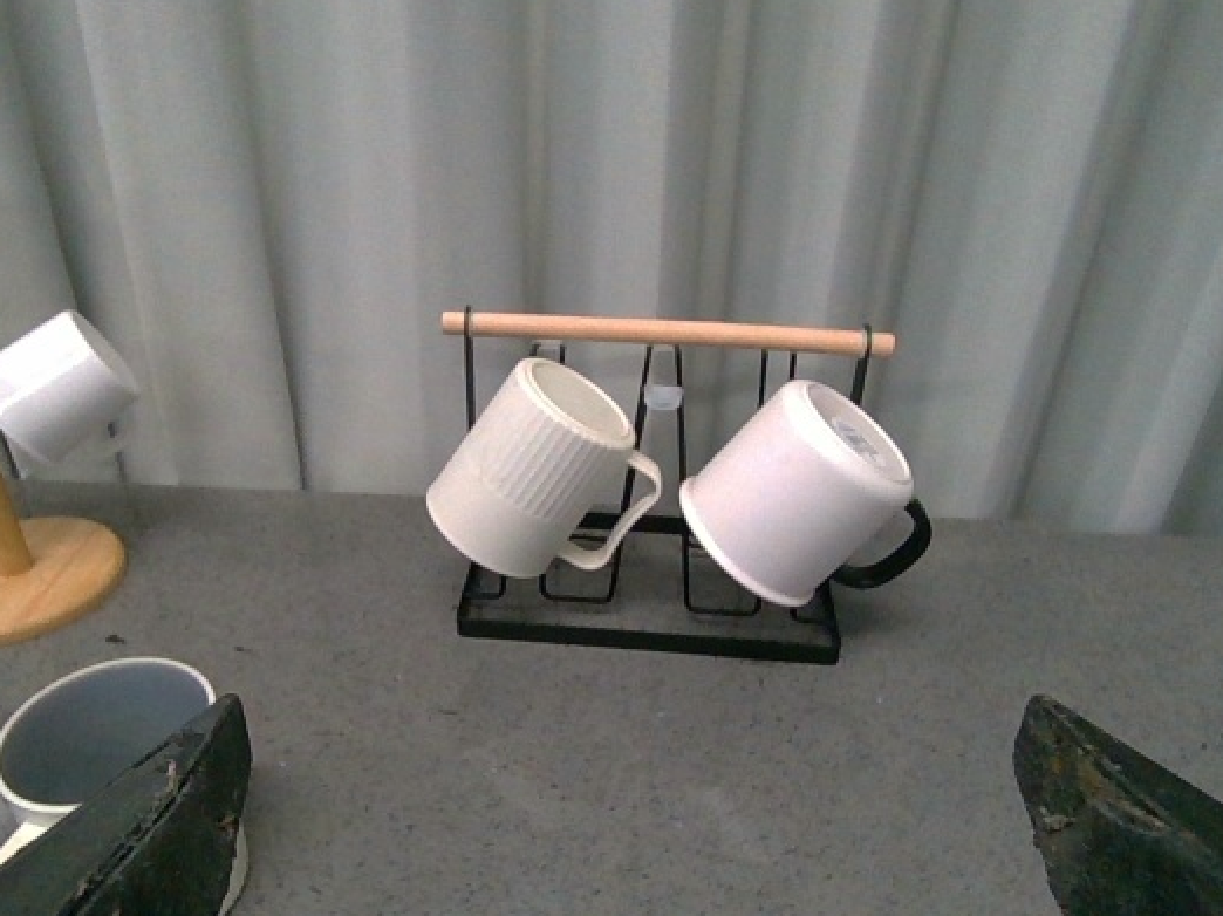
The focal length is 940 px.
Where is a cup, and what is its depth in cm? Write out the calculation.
Pixel: (549, 446)
Opposite edges: (488, 569), (610, 400)
Span in the image = sqrt((610 - 488)^2 + (569 - 400)^2) = 208 px
Real span ≈ 11.3 cm
Depth = focal length * real span / span in the image = 940 * 11.3 / 208 = 51.1 cm
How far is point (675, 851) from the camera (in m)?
0.43
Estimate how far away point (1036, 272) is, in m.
0.59
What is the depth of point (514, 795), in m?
0.46
